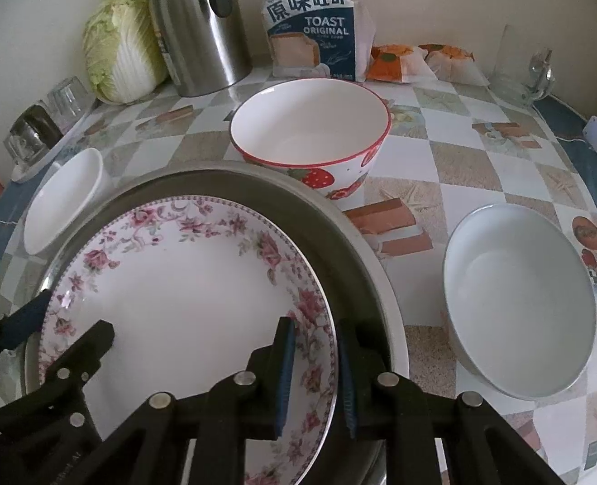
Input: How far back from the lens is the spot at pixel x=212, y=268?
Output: That's 6.2 in.
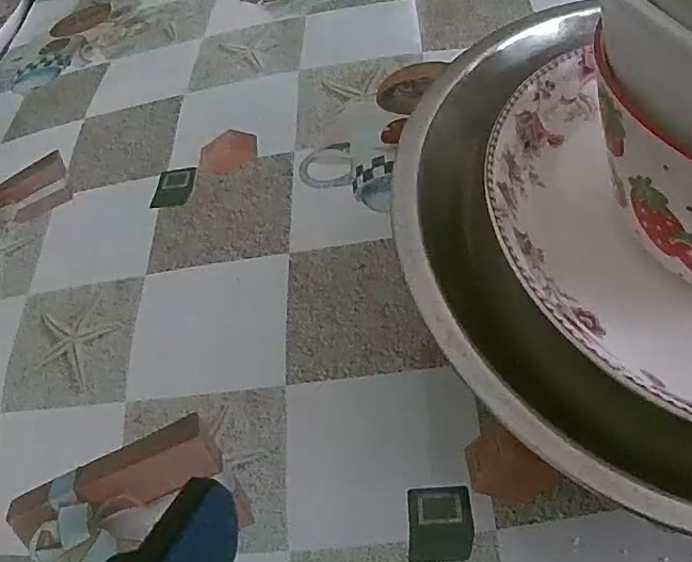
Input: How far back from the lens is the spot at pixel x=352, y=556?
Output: That's 7.7 in.
